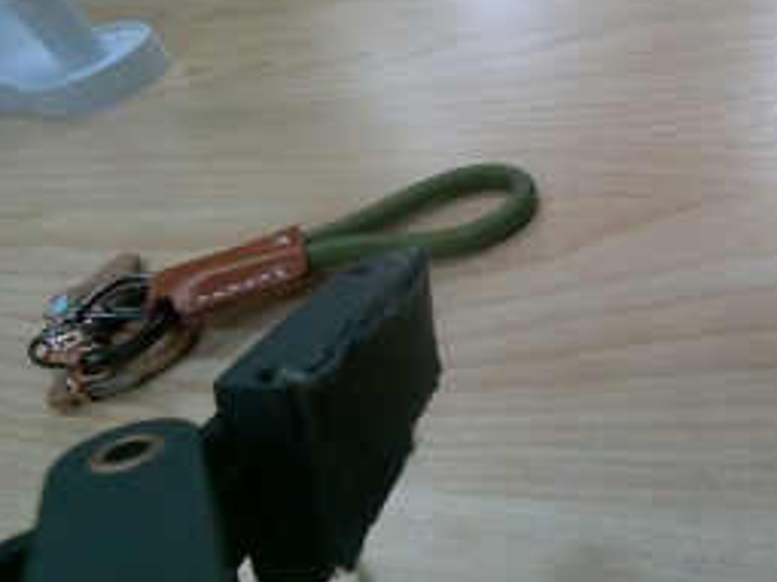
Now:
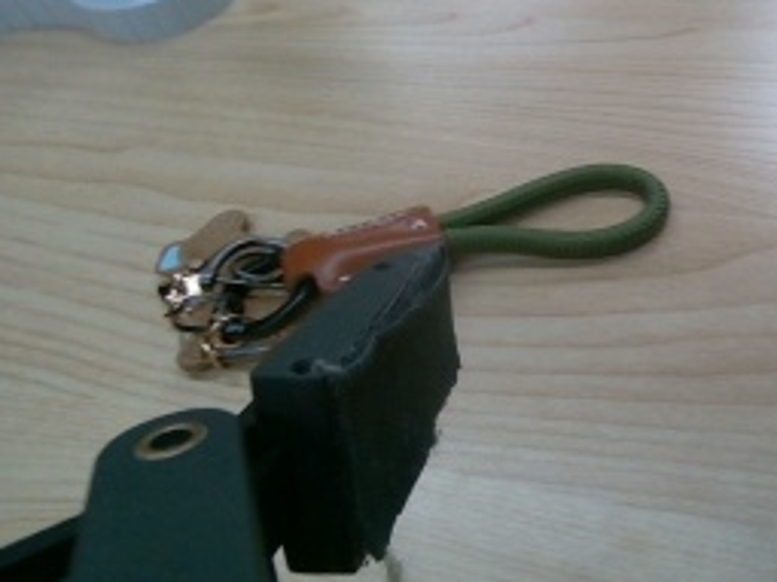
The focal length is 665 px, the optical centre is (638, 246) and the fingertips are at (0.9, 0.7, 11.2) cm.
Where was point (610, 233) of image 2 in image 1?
[471, 228]
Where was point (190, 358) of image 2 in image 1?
[57, 394]
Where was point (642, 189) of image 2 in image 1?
[509, 184]
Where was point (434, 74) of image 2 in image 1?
[337, 108]
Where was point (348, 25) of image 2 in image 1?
[267, 76]
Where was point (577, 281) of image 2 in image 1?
[440, 280]
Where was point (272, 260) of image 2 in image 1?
[143, 292]
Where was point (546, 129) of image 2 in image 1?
[432, 143]
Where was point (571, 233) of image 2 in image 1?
[431, 232]
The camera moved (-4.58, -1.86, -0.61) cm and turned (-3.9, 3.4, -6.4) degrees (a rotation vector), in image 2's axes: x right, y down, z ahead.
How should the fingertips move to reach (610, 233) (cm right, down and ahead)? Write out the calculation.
In image 1: (471, 228)
Lens distortion: small
Corrected for the turn = (471, 228) rotated by (3.9, -3.4, 6.4) degrees = (433, 161)
Parallax in x = 433 - 610 = -177 px
Pixels from centre = 433 - 638 = -205 px
Depth = (focal length · move right - pixels from centre · move ahead) / parallax = (665 · (-4.58) - (-205) · (-0.61)) / (-177) = (-3045.7 - 125.05) / (-177) = -3170.75 / (-177) = 17.9 cm
Right of the camera = (x - centre x) · depth / focal length = (610 - 638) · 17.9 / 665 = -0.8 cm
Down from the camera = (y - centre y) · depth / focal length = (233 - 246) · 17.9 / 665 = -0.3 cm
From the fingertips = (right, down, depth) - fingertips = (-0.8, -0.3, 17.9) - (0.9, 0.7, 11.2) = (-1.7, -1.0, 6.7) cm
Is that point where the fingertips would close? no
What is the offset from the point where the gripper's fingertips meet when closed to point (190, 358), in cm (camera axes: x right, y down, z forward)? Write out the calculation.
In image 1: (57, 394)
Lens distortion: small
Corrected for the turn = (57, 394) rotated by (3.9, -3.4, 6.4) degrees = (-21, 284)
Parallax in x = -21 - 190 = -211 px
Pixels from centre = -21 - 638 = -659 px
Depth = (focal length · move right - pixels from centre · move ahead) / parallax = (665 · (-4.58) - (-659) · (-0.61)) / (-211) = (-3045.7 - 401.99) / (-211) = -3447.69 / (-211) = 16.3 cm
Right of the camera ≈ -11.1 cm
Down from the camera ≈ 2.8 cm
From the fingertips = (right, down, depth) - fingertips = (-11.1, 2.8, 16.3) - (0.9, 0.7, 11.2) = (-12.0, 2.1, 5.1) cm
Is that point where the fingertips would close? no
